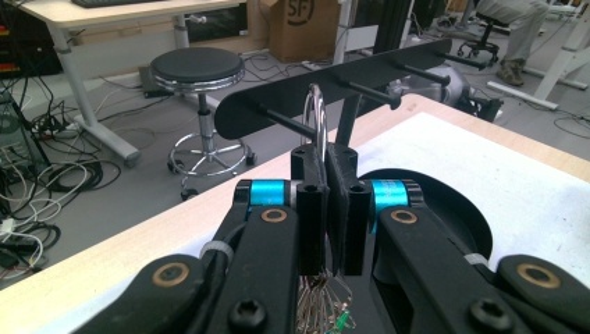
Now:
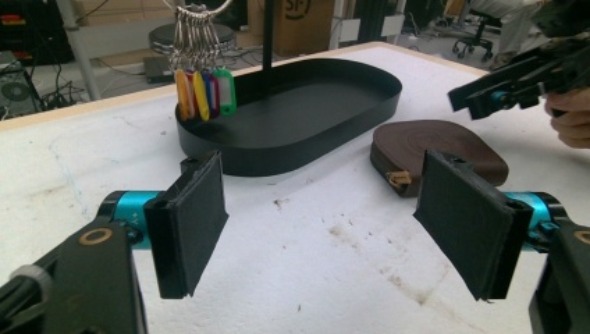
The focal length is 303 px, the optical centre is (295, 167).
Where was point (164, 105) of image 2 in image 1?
hidden
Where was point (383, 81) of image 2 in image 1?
[455, 203]
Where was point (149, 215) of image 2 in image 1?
on the gripper
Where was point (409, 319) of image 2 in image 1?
out of view
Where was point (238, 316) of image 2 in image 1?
out of view
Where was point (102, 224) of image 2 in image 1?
on the gripper
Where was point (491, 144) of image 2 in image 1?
out of view
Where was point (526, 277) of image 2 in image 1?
out of view
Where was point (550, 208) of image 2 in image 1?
on the gripper
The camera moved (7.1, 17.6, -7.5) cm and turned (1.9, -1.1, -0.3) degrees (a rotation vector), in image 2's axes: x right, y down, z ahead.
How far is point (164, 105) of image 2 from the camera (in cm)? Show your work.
Same point in image 1: hidden, so can't triangulate
Depth by eye ≈ 36.5 cm
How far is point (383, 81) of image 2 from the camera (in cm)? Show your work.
Same point in image 1: (455, 203)
Lens distortion: small
Corrected for the turn = (455, 203) rotated by (-1.9, 1.1, 0.3) degrees = (463, 215)
Disparity in y = 215 − 81 = 134 px
Pixels from centre = 215 − 167 = 48 px
Depth = (focal length × move down − pixels from centre × move ahead) ÷ disparity = (303 × 17.6 − 48 × (-7.5)) ÷ 134 = (5332.8 − (-360)) ÷ 134 = 5692.8 ÷ 134 = 42.5 cm
